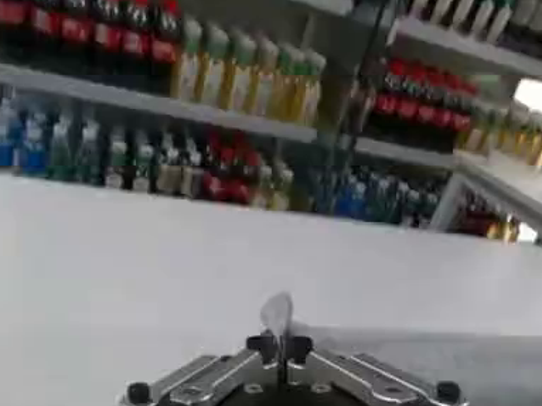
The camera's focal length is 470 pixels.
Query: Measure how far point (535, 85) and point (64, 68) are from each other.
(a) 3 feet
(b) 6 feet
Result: (b) 6 feet
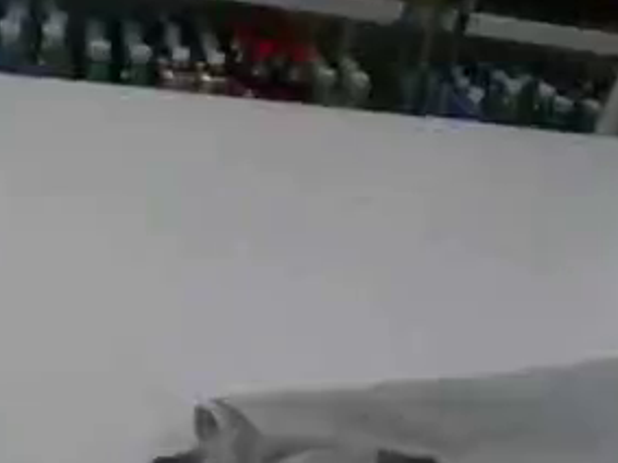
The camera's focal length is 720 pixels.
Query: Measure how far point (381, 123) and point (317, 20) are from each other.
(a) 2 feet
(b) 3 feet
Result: (b) 3 feet
